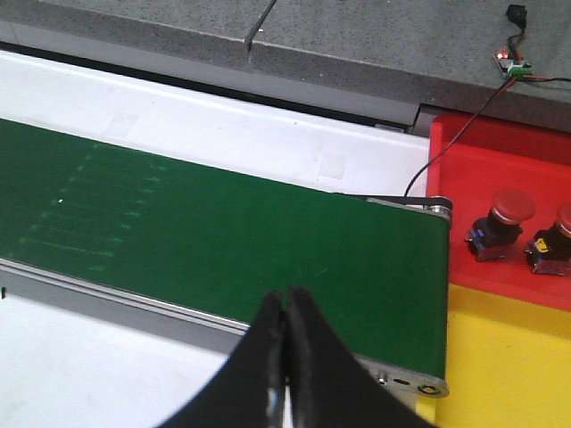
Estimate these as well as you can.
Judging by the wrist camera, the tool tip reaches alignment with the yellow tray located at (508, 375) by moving down.
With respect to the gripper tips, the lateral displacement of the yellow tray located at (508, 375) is 19.0 cm right.
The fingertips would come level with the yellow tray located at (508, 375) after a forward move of 19.9 cm.
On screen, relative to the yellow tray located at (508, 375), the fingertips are higher.
